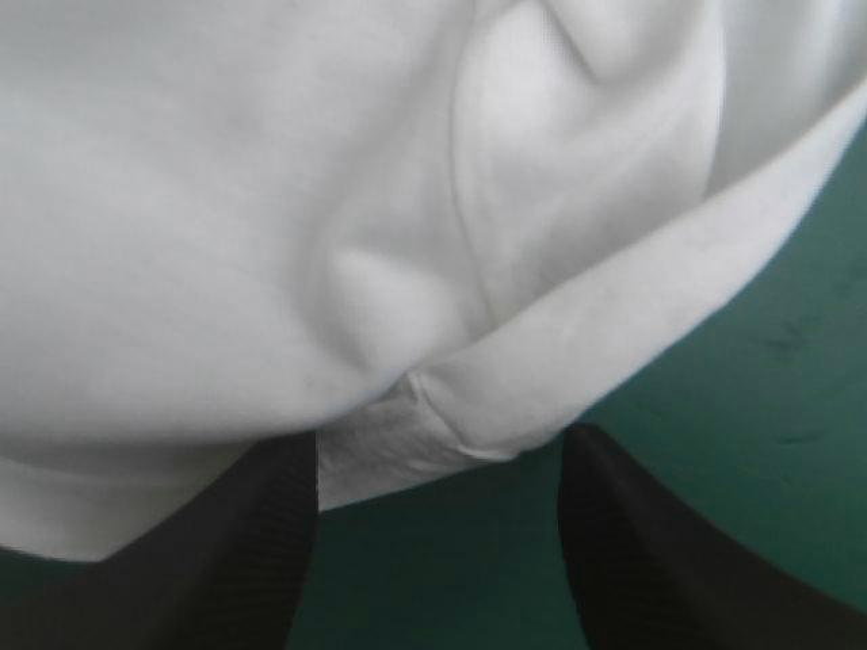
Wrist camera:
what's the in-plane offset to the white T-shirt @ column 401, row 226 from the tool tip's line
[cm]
left: 0.6 centimetres and up: 4.6 centimetres
